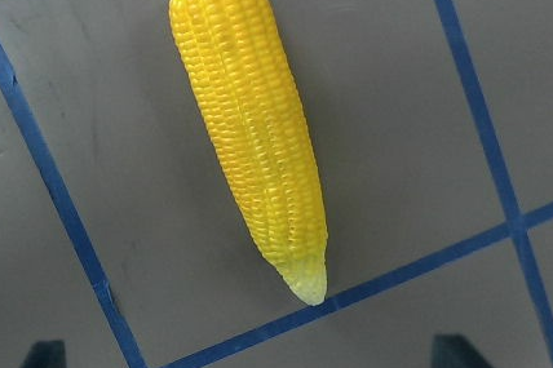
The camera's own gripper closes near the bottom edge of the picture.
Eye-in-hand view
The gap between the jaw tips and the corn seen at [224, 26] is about 6.4 inches.
